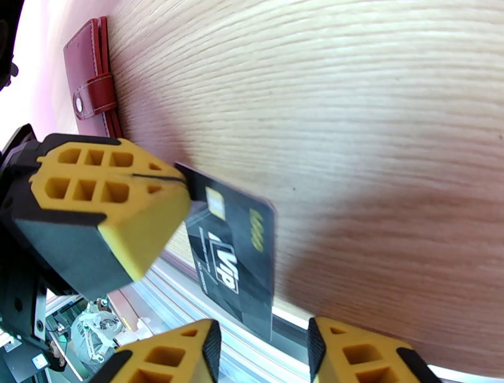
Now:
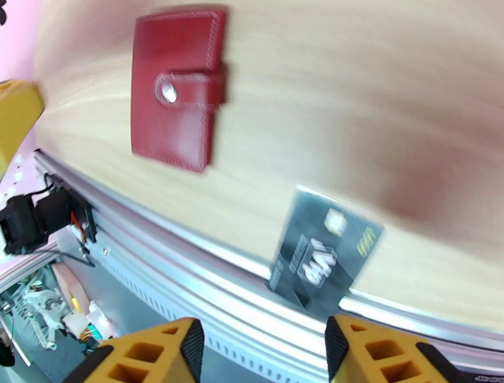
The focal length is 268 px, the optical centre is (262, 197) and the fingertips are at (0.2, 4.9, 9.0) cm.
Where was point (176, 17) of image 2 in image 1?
[78, 36]
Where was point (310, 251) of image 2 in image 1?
[214, 249]
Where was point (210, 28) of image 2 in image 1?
[91, 36]
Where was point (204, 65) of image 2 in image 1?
[92, 70]
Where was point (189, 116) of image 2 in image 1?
[94, 121]
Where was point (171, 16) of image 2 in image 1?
[76, 37]
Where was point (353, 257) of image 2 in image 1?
[249, 253]
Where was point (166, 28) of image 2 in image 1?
[74, 49]
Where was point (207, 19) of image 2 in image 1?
[89, 29]
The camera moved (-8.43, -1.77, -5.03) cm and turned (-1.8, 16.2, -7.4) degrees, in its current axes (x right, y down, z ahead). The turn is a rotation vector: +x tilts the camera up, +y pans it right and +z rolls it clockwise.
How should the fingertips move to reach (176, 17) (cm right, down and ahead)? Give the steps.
Match in image 1: (78, 36)
Lens distortion: too large to triangulate
Depth by eye ≈ 12.4 cm
Right of the camera ≈ -5.2 cm
Down from the camera ≈ -10.8 cm
From the fingertips = (right, down, depth) - fingertips = (-5.2, -10.8, 12.4) - (0.2, 4.9, 9.0) = (-5.4, -15.7, 3.4) cm
Would closing now pinch that exact spot? no
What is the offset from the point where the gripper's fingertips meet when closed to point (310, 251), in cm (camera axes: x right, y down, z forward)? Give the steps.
Match in image 1: (214, 249)
Lens distortion: small
Without the rotation = (214, 249) rotated by (1.8, -16.2, 7.4) degrees = (123, 233)
Parallax in x = 123 - 310 = -187 px
Pixels from centre = 123 - 262 = -139 px
Depth = (focal length × move right - pixels from centre × move ahead) / parallax = (268 × (-8.43) - (-139) × (-5.03)) / (-187) = (-2259.24 - 699.17) / (-187) = -2958.41 / (-187) = 15.8 cm
Right of the camera = (x - centre x) × depth / focal length = (310 - 262) × 15.8 / 268 = 2.8 cm
Down from the camera = (y - centre y) × depth / focal length = (251 - 197) × 15.8 / 268 = 3.2 cm
From the fingertips = (right, down, depth) - fingertips = (2.8, 3.2, 15.8) - (0.2, 4.9, 9.0) = (2.6, -1.7, 6.8) cm
Would closing now pinch that exact spot? no
